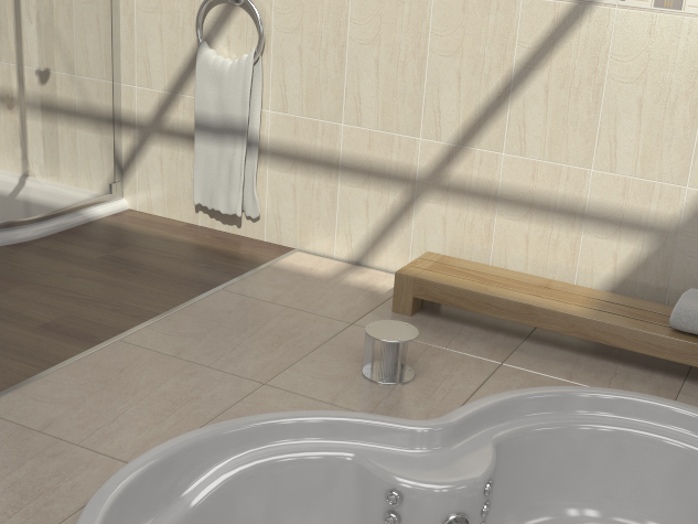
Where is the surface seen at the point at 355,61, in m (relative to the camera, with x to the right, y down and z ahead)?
(0.02, -0.69, 3.38)

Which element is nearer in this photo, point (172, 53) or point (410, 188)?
point (410, 188)

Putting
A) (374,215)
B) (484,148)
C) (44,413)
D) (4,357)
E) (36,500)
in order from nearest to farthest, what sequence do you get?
(36,500) < (44,413) < (4,357) < (484,148) < (374,215)

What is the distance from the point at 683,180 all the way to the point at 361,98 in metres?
1.13

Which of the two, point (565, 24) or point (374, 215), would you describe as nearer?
point (565, 24)

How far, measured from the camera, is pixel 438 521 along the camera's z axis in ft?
7.65

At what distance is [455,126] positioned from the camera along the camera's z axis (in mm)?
3267

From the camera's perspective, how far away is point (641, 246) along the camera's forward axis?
10.1ft

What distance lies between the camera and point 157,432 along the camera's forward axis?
2371 mm

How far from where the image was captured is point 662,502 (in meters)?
2.64

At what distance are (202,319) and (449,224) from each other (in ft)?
3.01

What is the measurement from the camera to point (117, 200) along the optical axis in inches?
158

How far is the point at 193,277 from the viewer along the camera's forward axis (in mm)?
3363

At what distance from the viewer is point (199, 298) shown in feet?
10.4

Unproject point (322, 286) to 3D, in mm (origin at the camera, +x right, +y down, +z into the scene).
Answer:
(-89, 83, 3359)

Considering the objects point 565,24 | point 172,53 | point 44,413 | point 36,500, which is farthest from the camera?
point 172,53

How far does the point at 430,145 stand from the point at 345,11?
538 millimetres

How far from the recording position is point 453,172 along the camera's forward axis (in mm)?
3317

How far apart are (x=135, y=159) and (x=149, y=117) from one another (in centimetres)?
19

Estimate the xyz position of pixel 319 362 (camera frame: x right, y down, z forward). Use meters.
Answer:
(-0.08, 0.29, 2.79)

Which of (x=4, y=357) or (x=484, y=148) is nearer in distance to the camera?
(x=4, y=357)

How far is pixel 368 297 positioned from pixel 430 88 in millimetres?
729

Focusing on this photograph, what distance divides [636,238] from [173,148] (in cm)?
182
